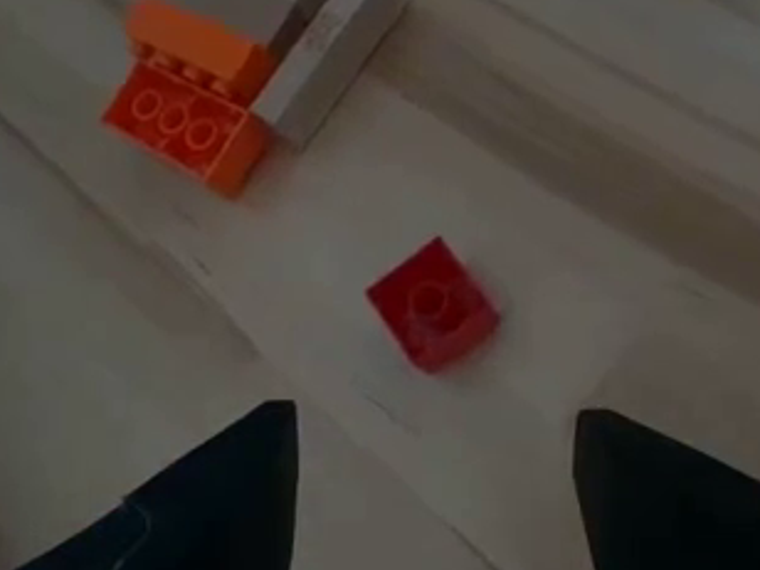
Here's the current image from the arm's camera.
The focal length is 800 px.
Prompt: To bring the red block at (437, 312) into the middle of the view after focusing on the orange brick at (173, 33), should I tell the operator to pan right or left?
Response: Right

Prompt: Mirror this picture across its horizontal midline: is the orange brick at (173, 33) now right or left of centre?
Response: Left

